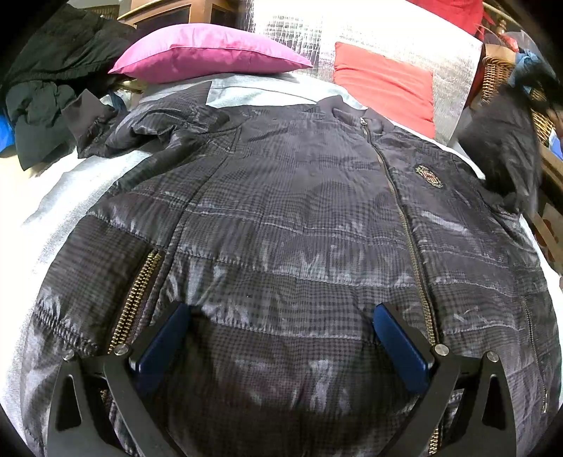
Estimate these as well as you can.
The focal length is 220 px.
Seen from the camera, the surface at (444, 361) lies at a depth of 51 millimeters.
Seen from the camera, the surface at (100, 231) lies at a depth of 104 millimeters.
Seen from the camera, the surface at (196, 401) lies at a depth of 67 millimeters.
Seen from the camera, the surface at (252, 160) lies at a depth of 186 millimeters.
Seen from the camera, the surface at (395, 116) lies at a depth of 566 millimeters.
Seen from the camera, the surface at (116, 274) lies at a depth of 92 millimeters.
